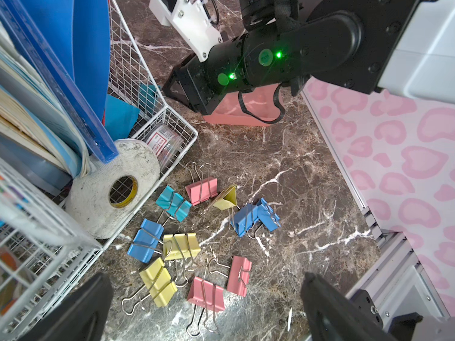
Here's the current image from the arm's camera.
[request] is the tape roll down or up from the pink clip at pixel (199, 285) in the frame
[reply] Up.
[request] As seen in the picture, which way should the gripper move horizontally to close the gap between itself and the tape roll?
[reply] Left.
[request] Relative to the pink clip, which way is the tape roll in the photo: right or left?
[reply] Left.
